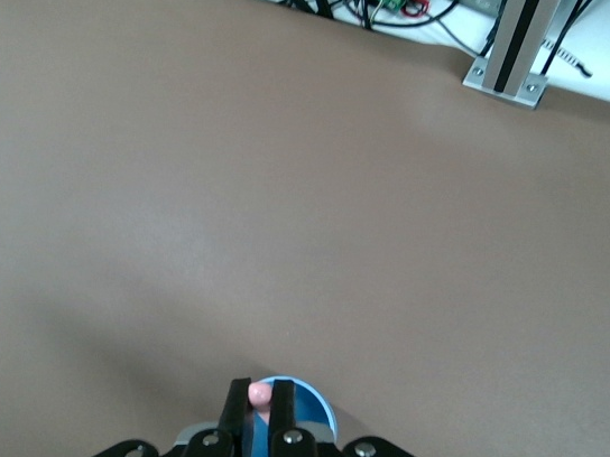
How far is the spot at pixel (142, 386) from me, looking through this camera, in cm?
41.2 centimetres
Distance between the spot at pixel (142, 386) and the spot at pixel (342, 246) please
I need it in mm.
241 millimetres
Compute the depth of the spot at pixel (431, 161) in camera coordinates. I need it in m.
0.463 metres
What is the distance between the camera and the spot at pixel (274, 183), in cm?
48.1 centimetres
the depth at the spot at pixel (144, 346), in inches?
16.9 inches
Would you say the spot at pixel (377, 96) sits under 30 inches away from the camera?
Yes
